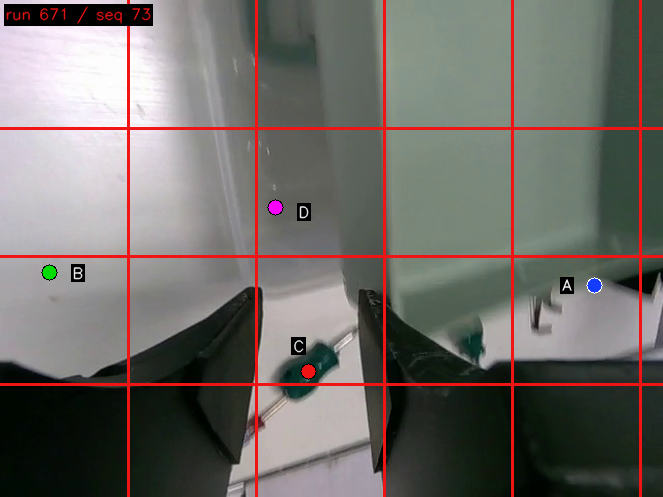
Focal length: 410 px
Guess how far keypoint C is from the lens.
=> 0.375 meters
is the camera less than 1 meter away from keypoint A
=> yes
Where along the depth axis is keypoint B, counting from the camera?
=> 0.292 meters
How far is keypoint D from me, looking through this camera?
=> 0.355 meters
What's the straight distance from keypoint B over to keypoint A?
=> 0.658 meters
